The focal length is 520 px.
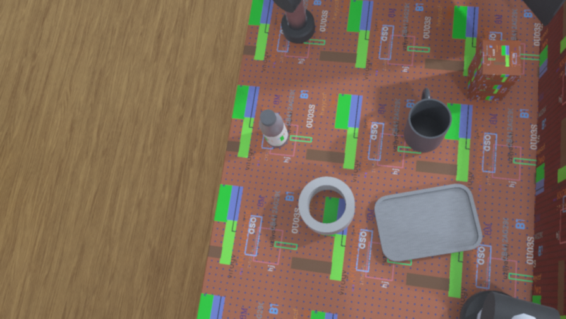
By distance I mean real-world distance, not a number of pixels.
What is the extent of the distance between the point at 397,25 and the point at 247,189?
0.484m

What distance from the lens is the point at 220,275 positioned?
1.050 metres

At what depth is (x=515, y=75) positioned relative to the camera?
94.2cm

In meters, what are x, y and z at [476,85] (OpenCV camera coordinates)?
(0.374, -0.142, 1.002)

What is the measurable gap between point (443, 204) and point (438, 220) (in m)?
0.035

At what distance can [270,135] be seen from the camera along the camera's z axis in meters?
1.012

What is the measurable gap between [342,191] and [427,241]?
0.193 m

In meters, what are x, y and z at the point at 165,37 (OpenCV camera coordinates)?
(-0.471, -0.489, 2.073)

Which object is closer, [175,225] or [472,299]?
[472,299]

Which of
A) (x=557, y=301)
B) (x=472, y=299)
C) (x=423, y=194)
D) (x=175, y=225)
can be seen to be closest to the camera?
(x=472, y=299)

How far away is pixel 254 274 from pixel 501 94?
610 millimetres

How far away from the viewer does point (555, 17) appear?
1.361m

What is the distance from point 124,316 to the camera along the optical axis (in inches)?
71.44

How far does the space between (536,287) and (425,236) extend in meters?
0.473

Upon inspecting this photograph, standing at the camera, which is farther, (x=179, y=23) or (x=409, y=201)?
(x=179, y=23)

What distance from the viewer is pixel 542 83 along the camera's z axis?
4.613 feet

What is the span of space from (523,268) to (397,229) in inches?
9.59

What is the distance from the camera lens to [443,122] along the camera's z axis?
102.7cm

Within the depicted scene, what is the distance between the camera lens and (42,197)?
1.968 m

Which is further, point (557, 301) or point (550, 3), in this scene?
point (557, 301)

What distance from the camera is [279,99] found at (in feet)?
3.703

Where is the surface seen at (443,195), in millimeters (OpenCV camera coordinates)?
(318, 72, 1028)

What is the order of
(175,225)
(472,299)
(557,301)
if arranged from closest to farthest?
(472,299) → (557,301) → (175,225)
